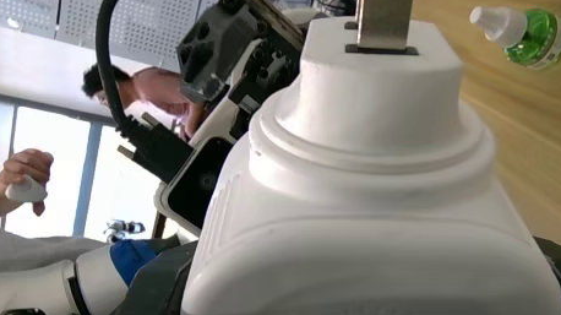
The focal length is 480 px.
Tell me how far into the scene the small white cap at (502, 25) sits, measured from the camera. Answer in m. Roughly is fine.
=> 0.35 m
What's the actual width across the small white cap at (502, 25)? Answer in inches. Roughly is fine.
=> 1 in
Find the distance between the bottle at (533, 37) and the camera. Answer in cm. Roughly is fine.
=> 37 cm
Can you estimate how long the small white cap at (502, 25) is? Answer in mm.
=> 43 mm
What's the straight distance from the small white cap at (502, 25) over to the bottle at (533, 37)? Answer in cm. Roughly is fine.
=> 3 cm
